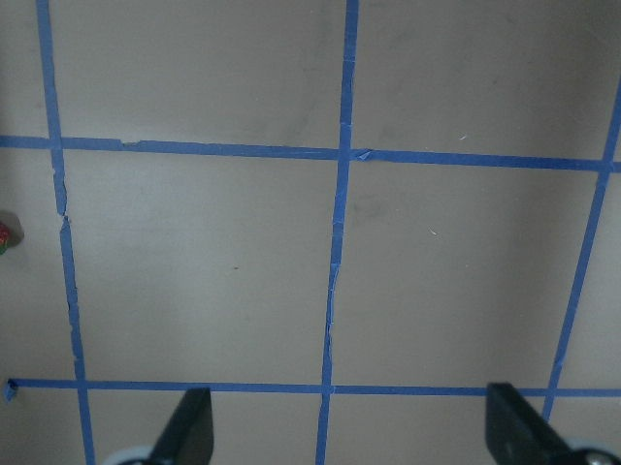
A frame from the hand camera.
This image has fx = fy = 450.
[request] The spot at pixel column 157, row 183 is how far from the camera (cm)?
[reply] ~38.9 cm
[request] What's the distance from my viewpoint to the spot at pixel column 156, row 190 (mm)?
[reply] ~391 mm
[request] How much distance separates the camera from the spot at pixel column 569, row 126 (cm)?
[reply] ~38.8 cm
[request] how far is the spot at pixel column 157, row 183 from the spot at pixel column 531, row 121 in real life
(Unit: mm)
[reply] ~326 mm
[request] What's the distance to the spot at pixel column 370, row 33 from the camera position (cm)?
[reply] ~36.1 cm
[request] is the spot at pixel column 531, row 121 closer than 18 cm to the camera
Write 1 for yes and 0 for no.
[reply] 0
